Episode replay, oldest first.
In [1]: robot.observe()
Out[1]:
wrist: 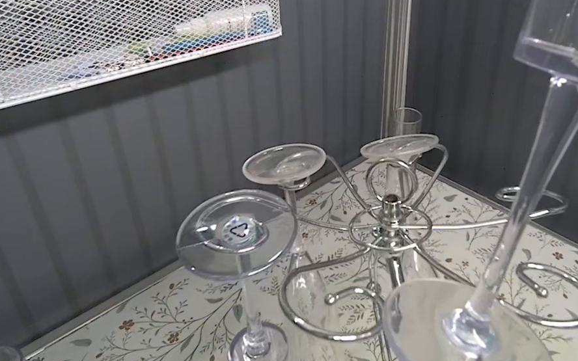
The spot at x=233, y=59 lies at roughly 71 cm from the camera.
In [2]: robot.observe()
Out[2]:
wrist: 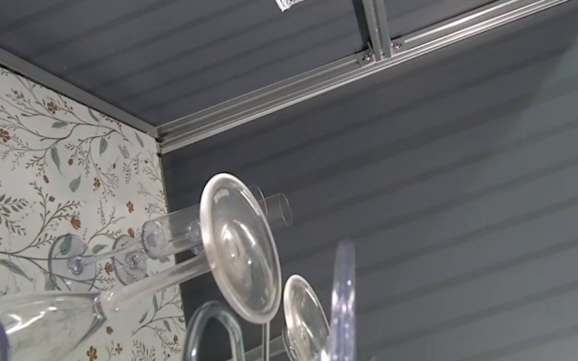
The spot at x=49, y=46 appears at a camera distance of 61 cm.
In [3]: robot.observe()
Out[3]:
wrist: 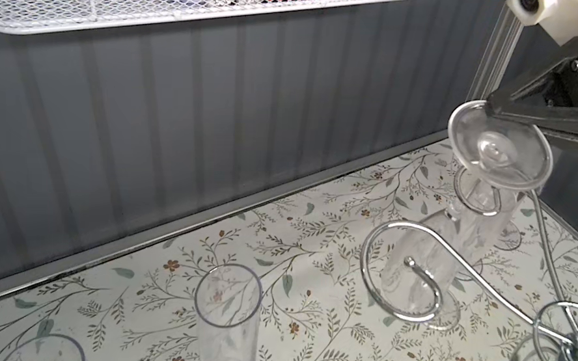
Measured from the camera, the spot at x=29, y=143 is 51 cm away.
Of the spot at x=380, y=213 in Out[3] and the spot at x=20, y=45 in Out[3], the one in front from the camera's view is the spot at x=20, y=45 in Out[3].
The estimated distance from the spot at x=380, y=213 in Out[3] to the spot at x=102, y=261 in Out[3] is 41 cm.
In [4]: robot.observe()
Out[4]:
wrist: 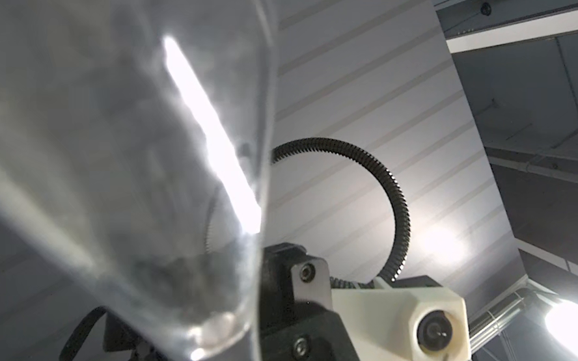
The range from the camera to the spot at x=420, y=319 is 22 cm.
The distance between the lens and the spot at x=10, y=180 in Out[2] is 52 cm.
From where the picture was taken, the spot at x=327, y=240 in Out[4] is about 73 cm away.
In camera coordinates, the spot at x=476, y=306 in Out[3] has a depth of 61 cm.
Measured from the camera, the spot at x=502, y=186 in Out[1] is 86 cm away.
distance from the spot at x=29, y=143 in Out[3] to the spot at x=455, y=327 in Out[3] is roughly 56 cm
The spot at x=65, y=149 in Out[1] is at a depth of 61 cm.
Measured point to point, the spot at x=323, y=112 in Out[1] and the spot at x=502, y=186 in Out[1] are 40 cm apart.
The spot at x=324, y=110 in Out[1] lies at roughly 89 cm from the camera.
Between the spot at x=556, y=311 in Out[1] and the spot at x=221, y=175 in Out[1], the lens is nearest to the spot at x=556, y=311 in Out[1].
